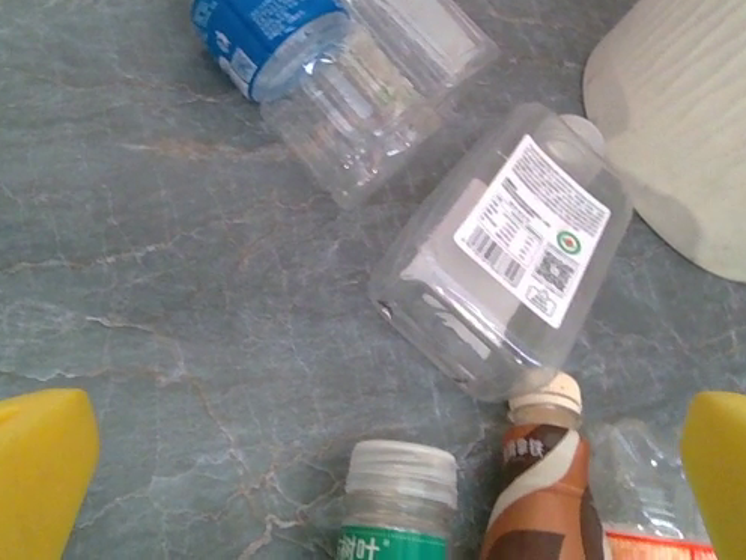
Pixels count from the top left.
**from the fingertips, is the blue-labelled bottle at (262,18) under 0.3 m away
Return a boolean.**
true

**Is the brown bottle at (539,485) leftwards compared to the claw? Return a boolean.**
false

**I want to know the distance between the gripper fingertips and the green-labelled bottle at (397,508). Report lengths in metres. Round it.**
About 0.13 m.

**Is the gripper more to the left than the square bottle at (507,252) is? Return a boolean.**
true

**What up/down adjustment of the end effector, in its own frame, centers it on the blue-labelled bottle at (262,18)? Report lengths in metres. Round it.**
It's 0.03 m up.

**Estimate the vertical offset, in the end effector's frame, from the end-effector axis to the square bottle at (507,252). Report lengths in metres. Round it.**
It's 0.06 m down in the gripper's frame.

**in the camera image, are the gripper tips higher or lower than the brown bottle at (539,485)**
The gripper tips are higher in the camera image.

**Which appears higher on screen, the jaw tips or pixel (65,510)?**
The jaw tips are higher in the camera image.

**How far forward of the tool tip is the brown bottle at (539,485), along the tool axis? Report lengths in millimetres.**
Something like 93 mm.

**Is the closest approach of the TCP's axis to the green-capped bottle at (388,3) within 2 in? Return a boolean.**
true

